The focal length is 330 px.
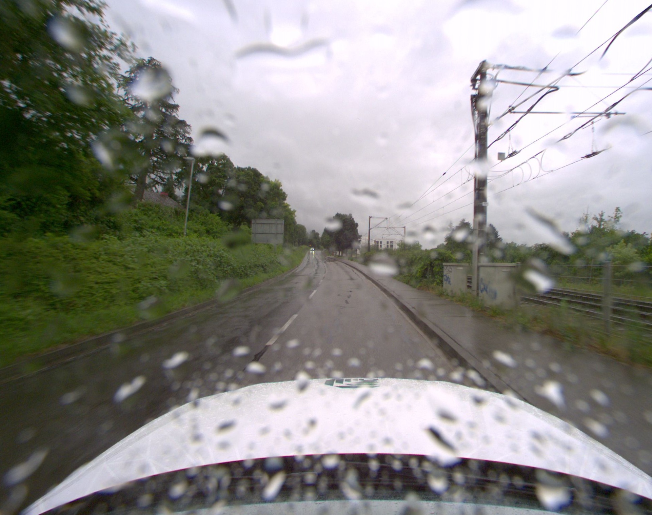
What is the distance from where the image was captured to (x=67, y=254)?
29.8 feet

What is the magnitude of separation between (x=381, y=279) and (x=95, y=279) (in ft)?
42.3

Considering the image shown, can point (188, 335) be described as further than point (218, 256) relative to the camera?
No

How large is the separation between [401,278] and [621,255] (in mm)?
20510

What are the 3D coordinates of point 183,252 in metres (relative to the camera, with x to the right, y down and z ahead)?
(-5.42, -0.18, 13.05)

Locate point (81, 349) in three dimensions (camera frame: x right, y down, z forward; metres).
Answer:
(-4.11, 1.53, 5.89)

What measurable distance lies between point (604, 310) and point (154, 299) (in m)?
9.49

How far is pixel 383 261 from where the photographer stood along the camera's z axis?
1148 inches

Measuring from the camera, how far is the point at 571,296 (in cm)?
539

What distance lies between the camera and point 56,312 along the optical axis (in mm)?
6674

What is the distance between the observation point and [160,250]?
41.6 ft

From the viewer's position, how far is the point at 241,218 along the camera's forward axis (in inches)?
2089

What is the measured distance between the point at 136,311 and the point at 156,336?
1389mm

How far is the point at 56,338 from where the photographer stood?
5.66 meters

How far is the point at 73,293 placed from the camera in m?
7.52

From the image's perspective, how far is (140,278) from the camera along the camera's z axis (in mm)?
9582

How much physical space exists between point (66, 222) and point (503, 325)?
17.7 m

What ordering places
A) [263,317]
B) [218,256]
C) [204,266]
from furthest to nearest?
[218,256]
[204,266]
[263,317]

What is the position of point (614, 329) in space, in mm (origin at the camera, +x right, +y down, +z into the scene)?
(4041, 992, 4346)

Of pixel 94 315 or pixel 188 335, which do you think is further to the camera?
pixel 188 335

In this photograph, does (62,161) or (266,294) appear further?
(266,294)

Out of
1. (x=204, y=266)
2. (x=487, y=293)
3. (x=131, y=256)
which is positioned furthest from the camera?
(x=204, y=266)

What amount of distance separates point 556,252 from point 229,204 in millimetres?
48377
